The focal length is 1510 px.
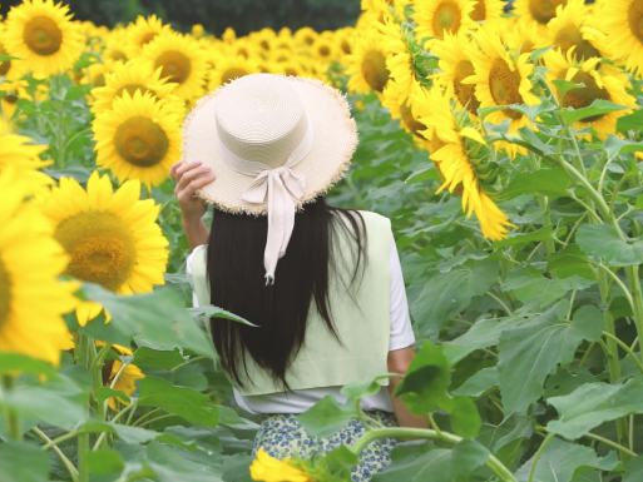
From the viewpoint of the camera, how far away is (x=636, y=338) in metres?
3.09

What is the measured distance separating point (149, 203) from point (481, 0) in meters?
2.75

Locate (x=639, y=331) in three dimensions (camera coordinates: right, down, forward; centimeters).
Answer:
(54, 15, 255)

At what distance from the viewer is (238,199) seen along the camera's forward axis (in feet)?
9.80

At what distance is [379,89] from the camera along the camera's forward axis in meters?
5.21

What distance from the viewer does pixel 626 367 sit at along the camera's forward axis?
117 inches

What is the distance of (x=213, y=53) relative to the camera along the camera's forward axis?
6.64 meters

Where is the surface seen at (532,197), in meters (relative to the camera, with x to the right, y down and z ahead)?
(0.51, -0.11, 3.68)

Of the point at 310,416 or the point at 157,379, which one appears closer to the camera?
the point at 310,416

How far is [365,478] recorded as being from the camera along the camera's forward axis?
280 cm

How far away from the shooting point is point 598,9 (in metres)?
4.01

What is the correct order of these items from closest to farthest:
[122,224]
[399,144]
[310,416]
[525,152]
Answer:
1. [310,416]
2. [122,224]
3. [525,152]
4. [399,144]

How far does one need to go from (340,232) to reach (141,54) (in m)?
3.49

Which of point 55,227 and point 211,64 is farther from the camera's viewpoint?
point 211,64

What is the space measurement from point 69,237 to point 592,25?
201 centimetres

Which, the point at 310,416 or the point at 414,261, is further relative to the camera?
the point at 414,261

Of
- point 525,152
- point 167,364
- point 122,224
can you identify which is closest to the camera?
point 122,224

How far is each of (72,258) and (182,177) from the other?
37.2 inches

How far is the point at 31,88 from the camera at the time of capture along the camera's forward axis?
5763mm

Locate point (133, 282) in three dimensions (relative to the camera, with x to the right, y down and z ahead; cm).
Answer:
(-29, 6, 229)

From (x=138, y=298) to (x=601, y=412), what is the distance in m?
0.84

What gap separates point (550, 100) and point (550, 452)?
0.92 m

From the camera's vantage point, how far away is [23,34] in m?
5.91
